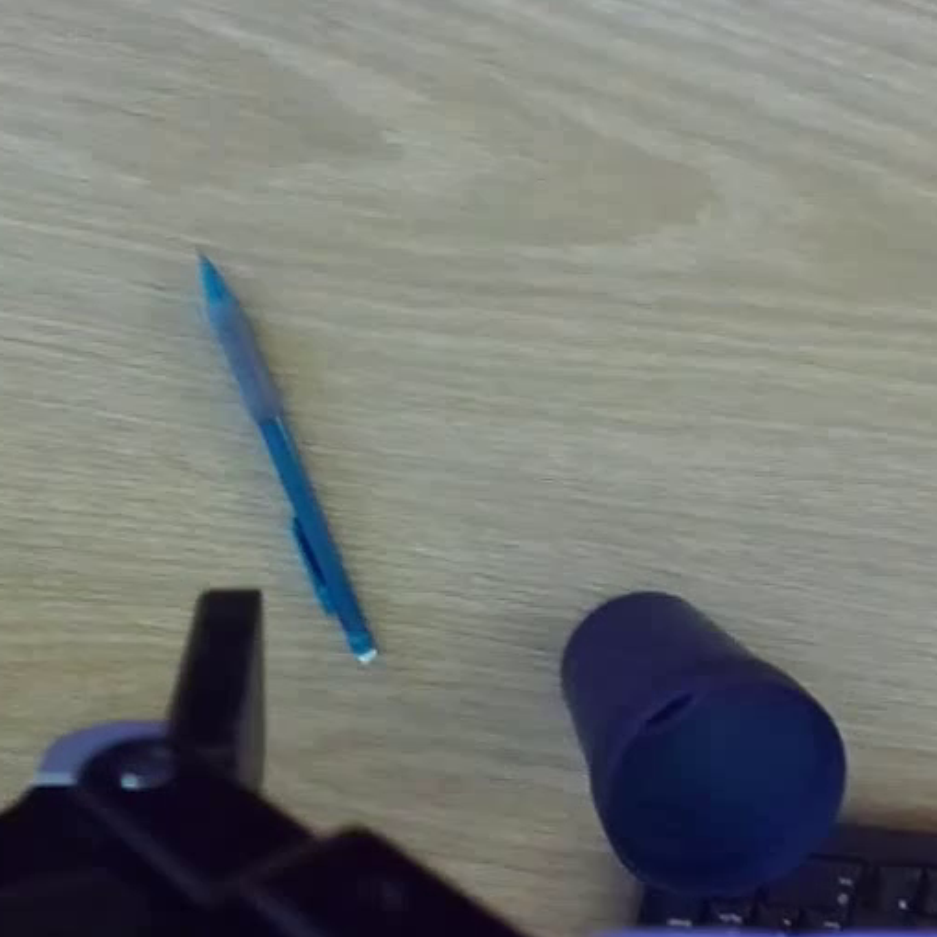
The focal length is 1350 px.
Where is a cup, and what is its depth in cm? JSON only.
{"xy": [718, 783], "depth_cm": 39.4}
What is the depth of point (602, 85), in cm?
40.5
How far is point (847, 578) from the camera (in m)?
0.47
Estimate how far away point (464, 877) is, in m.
0.49
